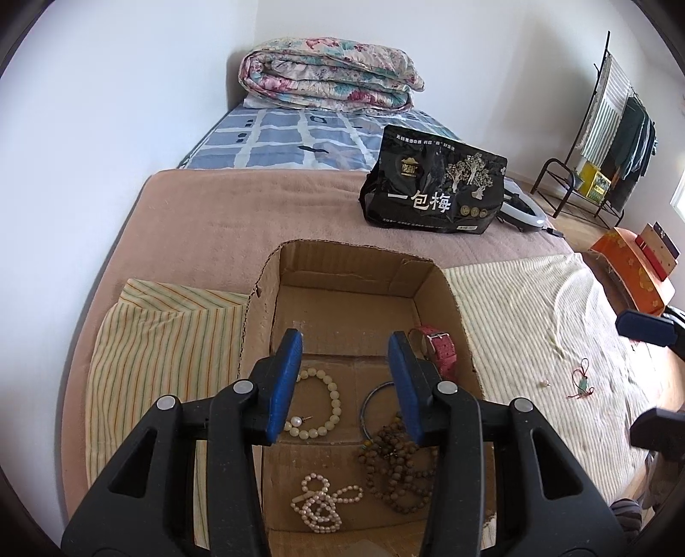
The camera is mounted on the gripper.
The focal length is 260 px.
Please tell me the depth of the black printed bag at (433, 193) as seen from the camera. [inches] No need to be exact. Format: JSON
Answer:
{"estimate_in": 15}
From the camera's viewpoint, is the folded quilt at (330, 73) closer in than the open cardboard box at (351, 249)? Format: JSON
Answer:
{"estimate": false}
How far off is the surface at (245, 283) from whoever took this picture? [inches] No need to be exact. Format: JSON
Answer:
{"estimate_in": 11}
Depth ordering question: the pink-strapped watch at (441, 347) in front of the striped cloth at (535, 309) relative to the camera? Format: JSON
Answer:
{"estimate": true}
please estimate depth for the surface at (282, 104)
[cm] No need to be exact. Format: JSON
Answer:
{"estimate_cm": 85}
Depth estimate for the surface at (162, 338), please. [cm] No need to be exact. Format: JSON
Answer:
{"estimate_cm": 21}
